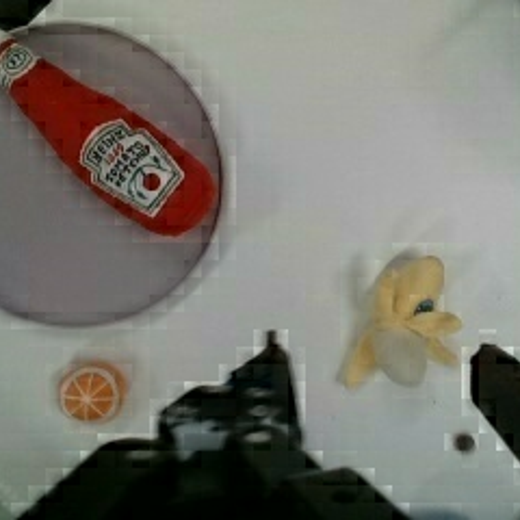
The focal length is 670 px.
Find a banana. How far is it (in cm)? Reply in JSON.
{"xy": [401, 319], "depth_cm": 56.8}
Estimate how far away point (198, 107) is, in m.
0.568
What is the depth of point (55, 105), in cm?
50.1
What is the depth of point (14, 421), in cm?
55.1
